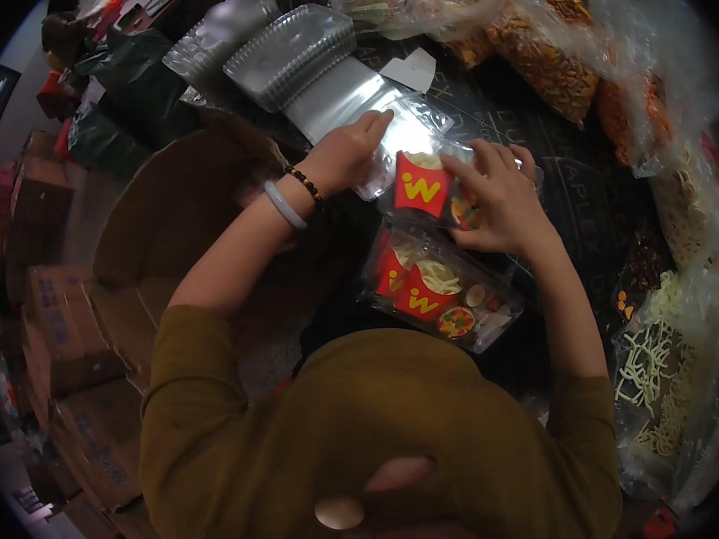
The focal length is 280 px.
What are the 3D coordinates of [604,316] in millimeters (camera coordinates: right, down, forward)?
(419, 78, 326)

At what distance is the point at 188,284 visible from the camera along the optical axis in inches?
10.27

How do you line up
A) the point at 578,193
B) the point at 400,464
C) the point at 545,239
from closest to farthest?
the point at 400,464
the point at 545,239
the point at 578,193

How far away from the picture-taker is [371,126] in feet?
0.94

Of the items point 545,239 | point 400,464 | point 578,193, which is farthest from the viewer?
point 578,193

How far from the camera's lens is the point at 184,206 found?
66.6 cm

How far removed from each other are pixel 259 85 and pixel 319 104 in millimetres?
108

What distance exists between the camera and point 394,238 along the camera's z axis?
1.355 ft

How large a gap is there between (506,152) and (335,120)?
0.25m

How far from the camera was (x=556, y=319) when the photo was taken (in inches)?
9.96

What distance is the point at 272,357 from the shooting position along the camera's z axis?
3.426ft

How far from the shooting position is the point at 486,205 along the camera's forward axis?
27.3cm

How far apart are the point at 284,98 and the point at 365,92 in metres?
0.13

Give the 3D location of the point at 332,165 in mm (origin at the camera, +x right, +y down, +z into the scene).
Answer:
(-30, -115, 287)

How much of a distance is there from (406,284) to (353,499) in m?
0.29

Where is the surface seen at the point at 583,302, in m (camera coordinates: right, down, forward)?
(0.260, 0.037, 0.240)

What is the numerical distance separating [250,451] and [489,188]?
0.32 meters

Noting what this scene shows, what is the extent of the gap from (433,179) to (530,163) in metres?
0.12

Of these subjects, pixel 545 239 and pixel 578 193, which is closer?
pixel 545 239

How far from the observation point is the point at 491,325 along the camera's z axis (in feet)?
1.29

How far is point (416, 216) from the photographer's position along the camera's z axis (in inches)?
15.07
